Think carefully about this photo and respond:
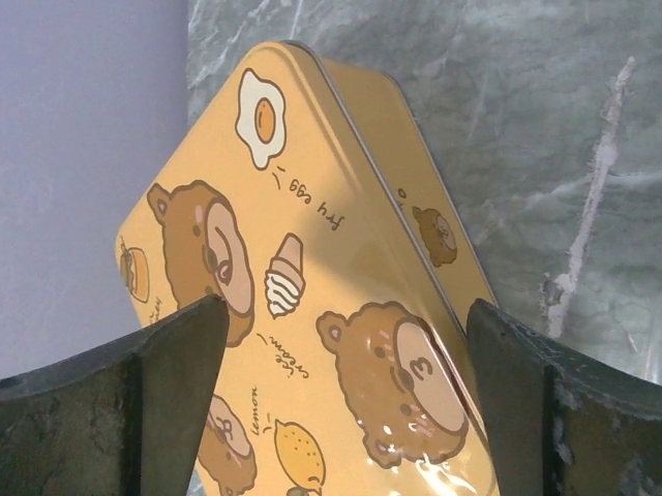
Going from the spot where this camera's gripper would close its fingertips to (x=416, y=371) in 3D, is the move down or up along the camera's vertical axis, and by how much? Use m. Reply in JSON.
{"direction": "down", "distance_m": 0.023}

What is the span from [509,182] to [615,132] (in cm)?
4.2

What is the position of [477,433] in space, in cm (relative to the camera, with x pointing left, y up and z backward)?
(-4.6, -5.8, -13.6)

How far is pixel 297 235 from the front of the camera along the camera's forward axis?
0.558 ft

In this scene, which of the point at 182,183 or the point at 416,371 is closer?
the point at 416,371

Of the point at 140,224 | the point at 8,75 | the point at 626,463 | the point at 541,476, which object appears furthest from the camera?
the point at 8,75

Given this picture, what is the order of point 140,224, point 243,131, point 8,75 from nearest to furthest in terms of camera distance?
1. point 243,131
2. point 140,224
3. point 8,75

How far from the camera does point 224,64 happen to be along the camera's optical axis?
29.5cm

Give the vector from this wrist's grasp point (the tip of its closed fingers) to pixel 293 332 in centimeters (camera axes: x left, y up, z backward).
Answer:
(2.0, -1.6, -3.4)

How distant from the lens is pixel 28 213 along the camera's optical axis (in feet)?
1.000

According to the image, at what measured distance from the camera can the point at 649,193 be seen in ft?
0.470

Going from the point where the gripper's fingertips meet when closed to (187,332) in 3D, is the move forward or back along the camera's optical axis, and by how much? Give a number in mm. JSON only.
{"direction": "back", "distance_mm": 31}

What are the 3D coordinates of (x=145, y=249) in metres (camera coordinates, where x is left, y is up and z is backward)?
(0.100, -0.001, -0.250)

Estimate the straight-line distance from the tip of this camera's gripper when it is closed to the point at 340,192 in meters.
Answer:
0.037

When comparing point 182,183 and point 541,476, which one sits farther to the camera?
point 182,183

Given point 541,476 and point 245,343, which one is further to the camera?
point 245,343

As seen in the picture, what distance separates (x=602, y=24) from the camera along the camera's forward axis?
0.479 feet

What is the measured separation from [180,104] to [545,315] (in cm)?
30.4

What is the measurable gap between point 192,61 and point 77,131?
0.091 m

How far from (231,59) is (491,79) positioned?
0.591 feet

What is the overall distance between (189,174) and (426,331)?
5.16 inches

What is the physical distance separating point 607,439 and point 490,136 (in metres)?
0.143

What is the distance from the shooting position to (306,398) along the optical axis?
185 millimetres

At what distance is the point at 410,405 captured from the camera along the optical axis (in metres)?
0.150

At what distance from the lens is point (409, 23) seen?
198 millimetres

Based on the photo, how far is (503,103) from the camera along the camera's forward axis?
0.174 m

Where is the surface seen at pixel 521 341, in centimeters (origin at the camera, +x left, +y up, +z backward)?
(-4.3, -2.1, -9.7)
